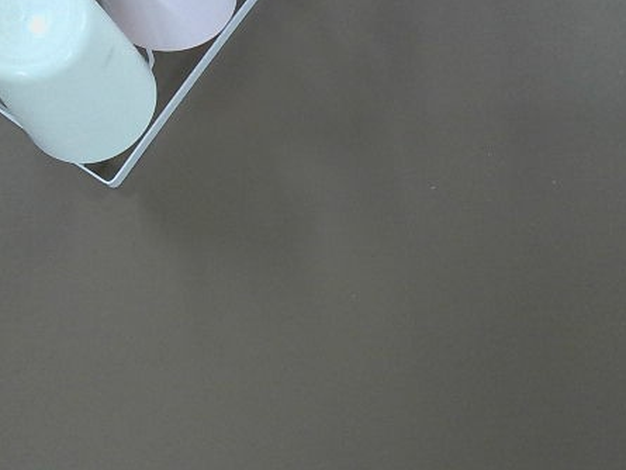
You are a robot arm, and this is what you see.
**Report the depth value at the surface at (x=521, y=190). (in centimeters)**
45

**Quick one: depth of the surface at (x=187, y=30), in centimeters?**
35

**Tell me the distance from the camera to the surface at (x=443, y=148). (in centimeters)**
45

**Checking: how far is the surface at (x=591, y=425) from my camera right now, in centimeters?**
43

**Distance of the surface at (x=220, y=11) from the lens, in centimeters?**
36

